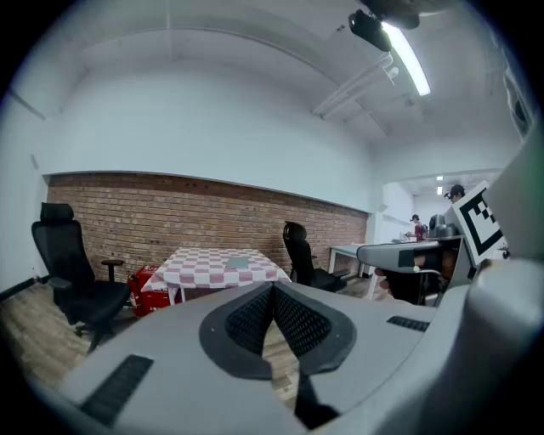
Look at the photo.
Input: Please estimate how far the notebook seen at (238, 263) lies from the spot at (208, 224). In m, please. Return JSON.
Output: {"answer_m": 0.57}
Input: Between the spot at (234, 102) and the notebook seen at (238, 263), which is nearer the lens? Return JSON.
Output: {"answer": "notebook seen at (238, 263)"}
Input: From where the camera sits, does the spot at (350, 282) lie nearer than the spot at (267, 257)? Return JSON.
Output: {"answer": false}
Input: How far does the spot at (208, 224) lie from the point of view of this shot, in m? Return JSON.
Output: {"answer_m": 1.21}
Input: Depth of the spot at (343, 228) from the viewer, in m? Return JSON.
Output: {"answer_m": 2.10}
